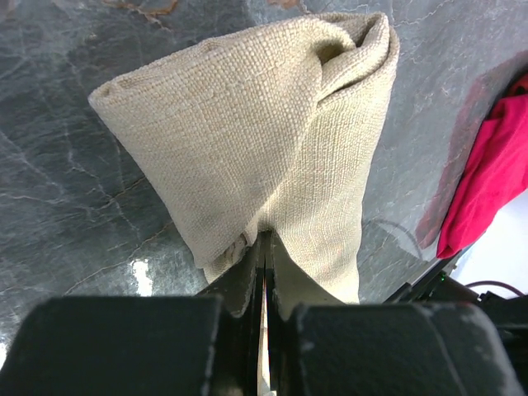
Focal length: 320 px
The red cloth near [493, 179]: how far in front of the fingers, along the direction the hand points?
A: 25.2 cm B: 17.7 cm
B
Left or right of the claw is the red cloth?
A: left B: right
B
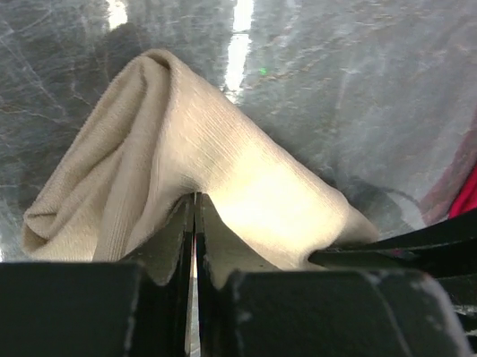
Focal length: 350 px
The red cloth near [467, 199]: how far in front of the fingers, along the direction the hand points?
A: 12.3 cm B: 5.8 cm
A
Left or right of the claw is the beige napkin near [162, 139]?
A: left B: right
A
